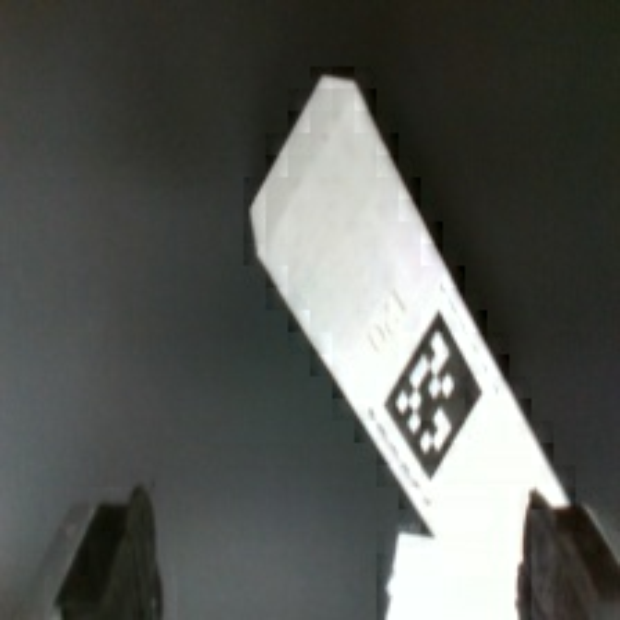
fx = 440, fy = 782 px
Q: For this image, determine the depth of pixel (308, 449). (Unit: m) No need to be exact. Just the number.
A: 0.14
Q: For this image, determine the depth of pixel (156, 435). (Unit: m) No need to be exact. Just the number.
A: 0.13
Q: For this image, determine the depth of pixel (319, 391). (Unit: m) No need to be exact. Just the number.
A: 0.14
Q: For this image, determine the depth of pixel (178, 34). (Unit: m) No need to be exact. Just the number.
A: 0.12
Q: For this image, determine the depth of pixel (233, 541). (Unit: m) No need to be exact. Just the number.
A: 0.14
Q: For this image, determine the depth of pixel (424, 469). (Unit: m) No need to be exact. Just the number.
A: 0.12
